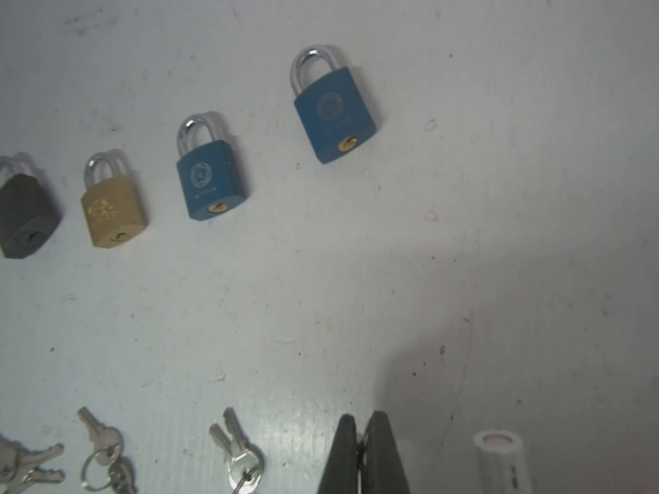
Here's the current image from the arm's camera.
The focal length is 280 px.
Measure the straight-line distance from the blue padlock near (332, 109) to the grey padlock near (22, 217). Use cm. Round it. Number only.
17

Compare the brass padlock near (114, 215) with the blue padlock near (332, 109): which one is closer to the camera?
blue padlock

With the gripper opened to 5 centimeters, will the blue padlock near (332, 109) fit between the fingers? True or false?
True.

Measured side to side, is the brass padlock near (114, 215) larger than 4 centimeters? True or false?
False.

